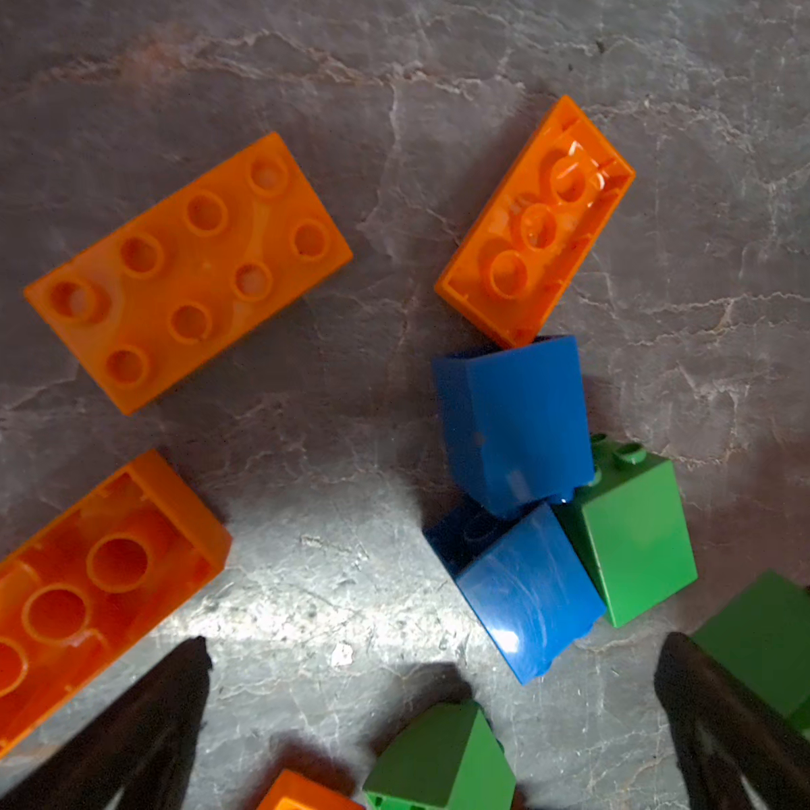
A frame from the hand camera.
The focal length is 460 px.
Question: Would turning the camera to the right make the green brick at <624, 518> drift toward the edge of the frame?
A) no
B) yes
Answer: A) no

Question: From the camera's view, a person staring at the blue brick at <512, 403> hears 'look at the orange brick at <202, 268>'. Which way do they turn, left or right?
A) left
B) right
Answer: A) left

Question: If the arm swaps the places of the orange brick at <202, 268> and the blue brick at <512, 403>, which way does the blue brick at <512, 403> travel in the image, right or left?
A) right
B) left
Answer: B) left

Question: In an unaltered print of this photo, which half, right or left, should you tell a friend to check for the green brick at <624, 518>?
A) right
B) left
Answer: A) right

